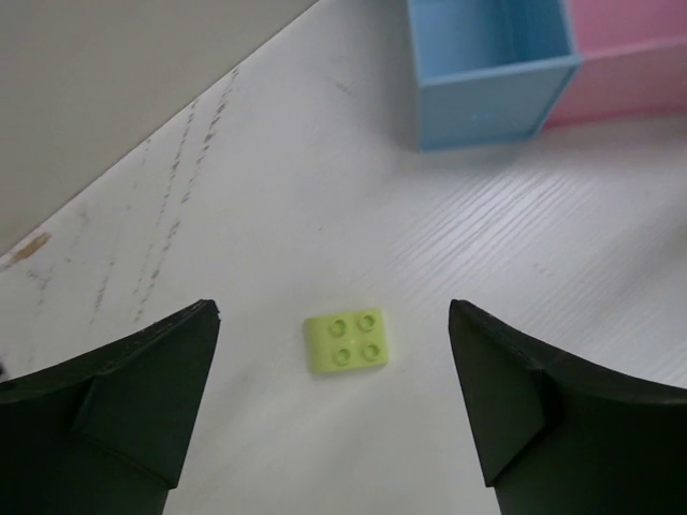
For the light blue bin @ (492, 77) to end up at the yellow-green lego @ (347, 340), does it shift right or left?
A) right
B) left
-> B)
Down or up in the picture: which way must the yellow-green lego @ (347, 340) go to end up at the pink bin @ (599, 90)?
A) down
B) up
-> B)
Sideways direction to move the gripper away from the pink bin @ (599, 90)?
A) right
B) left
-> B)
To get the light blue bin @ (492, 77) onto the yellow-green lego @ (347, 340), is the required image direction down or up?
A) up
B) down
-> B)
